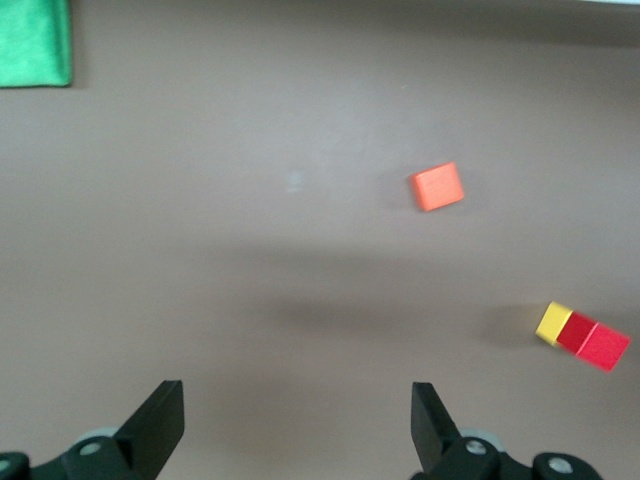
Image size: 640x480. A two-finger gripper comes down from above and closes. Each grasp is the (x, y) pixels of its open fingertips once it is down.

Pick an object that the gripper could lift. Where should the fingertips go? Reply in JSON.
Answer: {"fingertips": [[407, 195], [460, 177]]}

